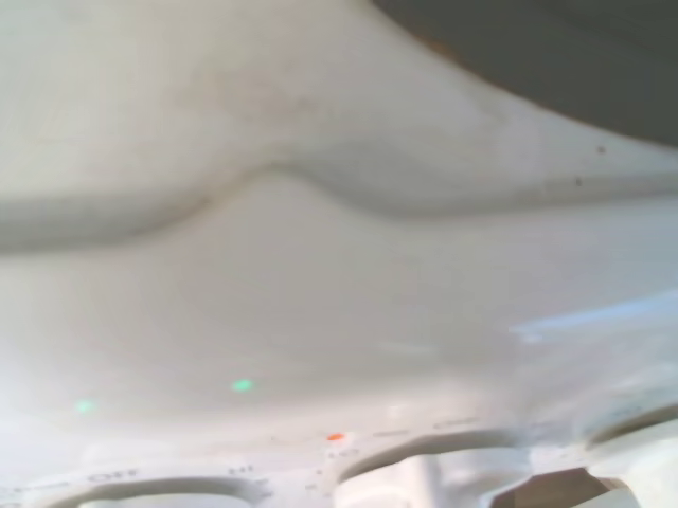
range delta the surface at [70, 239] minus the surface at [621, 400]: -4.5 centimetres
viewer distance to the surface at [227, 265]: 9.9 centimetres
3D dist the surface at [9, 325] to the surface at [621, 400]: 12.5 centimetres
